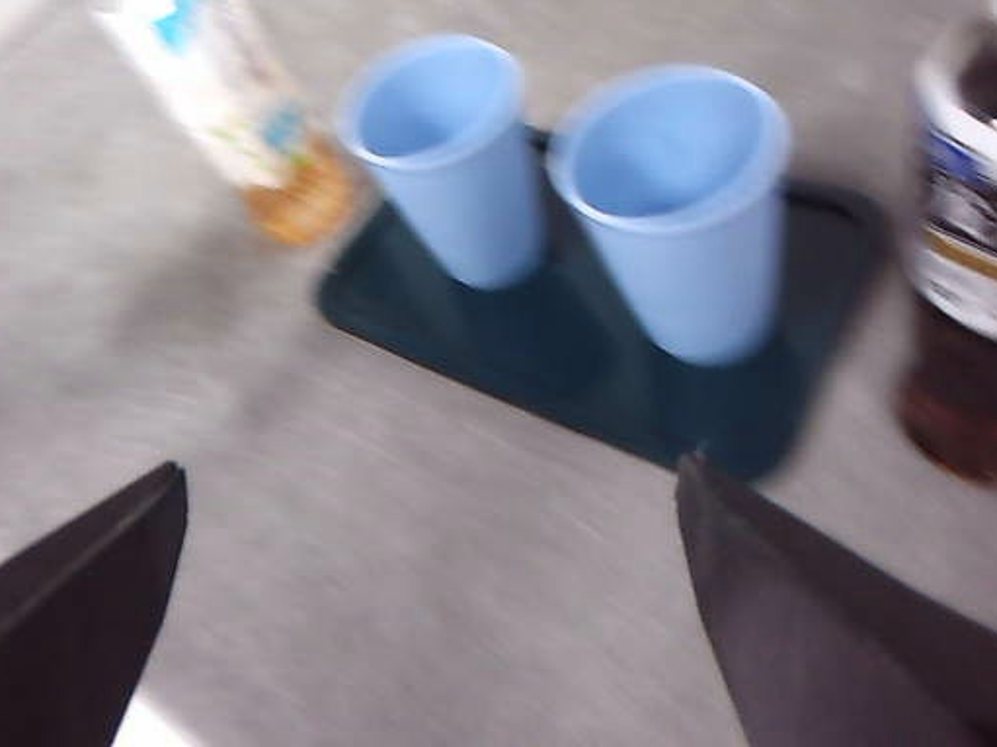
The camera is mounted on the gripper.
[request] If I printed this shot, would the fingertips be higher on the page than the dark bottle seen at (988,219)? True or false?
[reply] False
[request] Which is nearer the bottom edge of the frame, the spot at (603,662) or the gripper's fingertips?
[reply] The spot at (603,662)
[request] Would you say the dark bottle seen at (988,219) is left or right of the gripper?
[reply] Right
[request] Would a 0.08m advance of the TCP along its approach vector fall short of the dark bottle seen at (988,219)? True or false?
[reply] True
